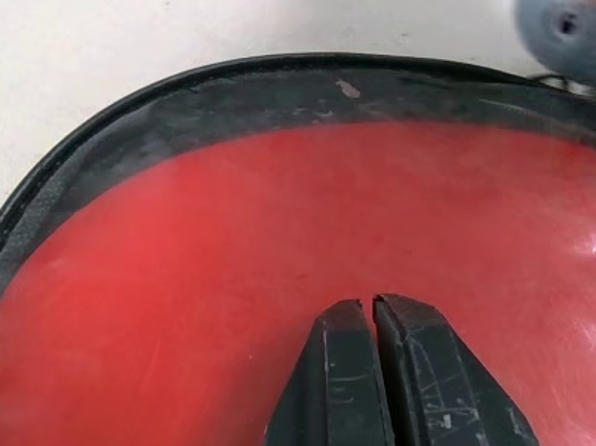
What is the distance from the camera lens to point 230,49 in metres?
0.206

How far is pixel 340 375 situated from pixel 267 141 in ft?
0.273

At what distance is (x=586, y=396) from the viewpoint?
101 millimetres

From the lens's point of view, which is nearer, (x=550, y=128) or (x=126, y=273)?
(x=126, y=273)

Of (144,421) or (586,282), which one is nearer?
(144,421)

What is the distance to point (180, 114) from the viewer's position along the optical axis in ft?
0.477

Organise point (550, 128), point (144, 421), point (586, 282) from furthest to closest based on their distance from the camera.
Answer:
point (550, 128) → point (586, 282) → point (144, 421)

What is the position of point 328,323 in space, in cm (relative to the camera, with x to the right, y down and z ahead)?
(0.4, 1.5, 8.3)

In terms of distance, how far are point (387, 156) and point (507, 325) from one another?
2.02 inches

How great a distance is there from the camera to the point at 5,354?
0.330 ft

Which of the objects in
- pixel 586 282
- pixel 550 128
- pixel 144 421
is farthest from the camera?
pixel 550 128

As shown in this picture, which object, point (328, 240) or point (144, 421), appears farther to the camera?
point (328, 240)

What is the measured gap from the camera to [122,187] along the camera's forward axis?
0.130 meters

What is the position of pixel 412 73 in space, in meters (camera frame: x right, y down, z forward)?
(0.031, -0.040, 0.158)

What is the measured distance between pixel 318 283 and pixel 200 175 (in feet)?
0.129

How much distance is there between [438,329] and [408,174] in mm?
67

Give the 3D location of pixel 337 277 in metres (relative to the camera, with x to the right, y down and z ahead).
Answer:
(0.008, 0.011, 0.117)

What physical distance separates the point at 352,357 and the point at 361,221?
0.057 metres

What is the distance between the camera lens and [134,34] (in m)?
0.210

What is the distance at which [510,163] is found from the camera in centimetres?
14.2

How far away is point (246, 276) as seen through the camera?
117 mm

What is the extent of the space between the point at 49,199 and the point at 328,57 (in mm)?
79

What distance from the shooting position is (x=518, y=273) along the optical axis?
11.9 centimetres
